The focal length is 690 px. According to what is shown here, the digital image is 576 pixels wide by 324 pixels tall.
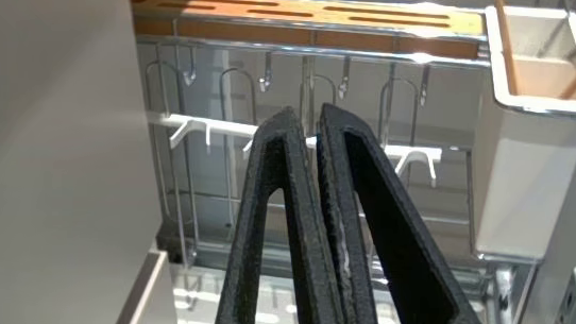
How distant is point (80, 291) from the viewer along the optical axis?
0.427 m

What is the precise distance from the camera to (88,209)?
0.431 meters

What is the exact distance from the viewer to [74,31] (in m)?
0.388

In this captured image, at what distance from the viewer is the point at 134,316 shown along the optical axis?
1.740 ft

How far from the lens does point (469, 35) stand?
23.35 inches

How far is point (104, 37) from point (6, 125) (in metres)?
0.123

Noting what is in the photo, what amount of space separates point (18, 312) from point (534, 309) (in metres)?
0.570

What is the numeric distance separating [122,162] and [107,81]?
0.218 feet

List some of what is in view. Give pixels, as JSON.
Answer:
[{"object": "pull-out dish rack", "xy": [320, 89]}]

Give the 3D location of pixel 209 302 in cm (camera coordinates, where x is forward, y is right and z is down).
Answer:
(87.9, -10.4, 18.1)

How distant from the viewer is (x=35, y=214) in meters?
0.362

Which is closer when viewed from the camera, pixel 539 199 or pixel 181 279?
pixel 539 199

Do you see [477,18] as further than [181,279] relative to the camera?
No

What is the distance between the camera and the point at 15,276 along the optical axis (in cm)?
34.8

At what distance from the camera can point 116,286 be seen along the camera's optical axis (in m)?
0.487

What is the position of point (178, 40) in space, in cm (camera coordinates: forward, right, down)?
(64.1, -10.6, -11.2)

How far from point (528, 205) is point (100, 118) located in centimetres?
34.4
